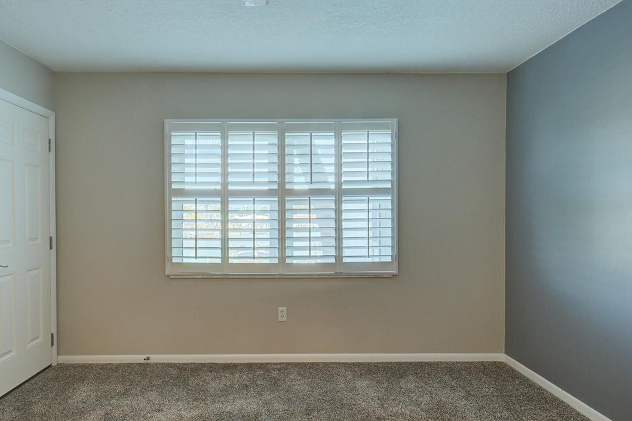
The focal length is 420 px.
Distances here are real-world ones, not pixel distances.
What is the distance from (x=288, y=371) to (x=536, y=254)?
2.09m

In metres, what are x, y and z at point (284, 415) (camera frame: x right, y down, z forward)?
(-0.21, 1.28, 2.56)

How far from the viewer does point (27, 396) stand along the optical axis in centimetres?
266

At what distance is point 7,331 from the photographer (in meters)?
2.68

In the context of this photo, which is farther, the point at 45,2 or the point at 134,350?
the point at 134,350

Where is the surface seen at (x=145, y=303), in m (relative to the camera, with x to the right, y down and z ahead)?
(-1.44, 0.78, 3.36)

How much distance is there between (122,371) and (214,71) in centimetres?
255

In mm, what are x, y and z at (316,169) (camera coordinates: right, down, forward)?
(-7, -335, 3474)

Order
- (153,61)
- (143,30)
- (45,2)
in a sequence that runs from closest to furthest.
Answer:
(45,2) → (143,30) → (153,61)

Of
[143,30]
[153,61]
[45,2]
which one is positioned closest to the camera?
[45,2]

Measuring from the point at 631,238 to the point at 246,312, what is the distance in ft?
8.59

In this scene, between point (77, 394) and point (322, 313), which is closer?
point (77, 394)

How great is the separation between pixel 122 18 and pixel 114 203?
5.02ft

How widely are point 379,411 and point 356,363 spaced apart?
2.75ft

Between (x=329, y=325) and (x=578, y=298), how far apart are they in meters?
1.77

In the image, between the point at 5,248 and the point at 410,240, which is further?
the point at 410,240

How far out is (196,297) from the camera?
3408mm

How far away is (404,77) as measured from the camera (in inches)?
142

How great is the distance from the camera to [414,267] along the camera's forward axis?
359 centimetres

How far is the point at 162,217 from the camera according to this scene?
3384 millimetres

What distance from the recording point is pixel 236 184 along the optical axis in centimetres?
341

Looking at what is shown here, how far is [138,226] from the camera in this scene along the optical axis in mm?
3358

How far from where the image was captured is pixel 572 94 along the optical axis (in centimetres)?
287
